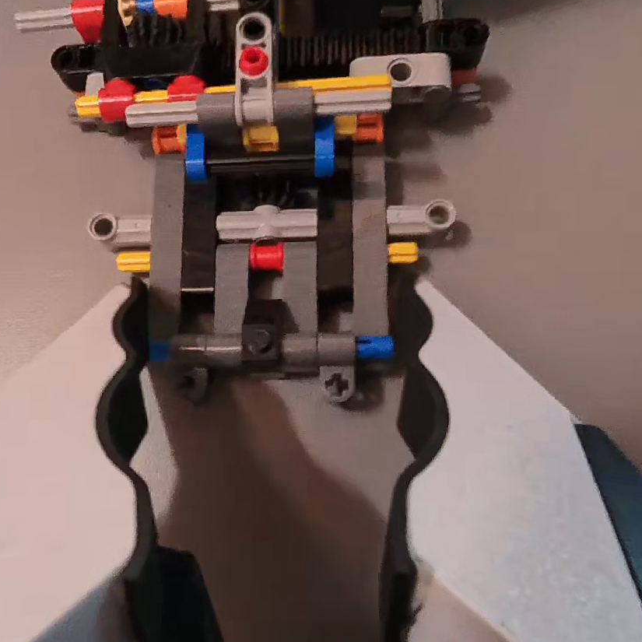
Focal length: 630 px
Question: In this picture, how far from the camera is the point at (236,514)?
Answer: 14.1 centimetres

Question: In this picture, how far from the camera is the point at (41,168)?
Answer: 16.2 centimetres

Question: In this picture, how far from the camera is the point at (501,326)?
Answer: 15.4 centimetres

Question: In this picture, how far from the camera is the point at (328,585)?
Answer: 13.8 centimetres

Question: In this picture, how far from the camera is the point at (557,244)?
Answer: 16.0 centimetres

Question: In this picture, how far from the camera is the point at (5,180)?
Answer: 16.1 centimetres

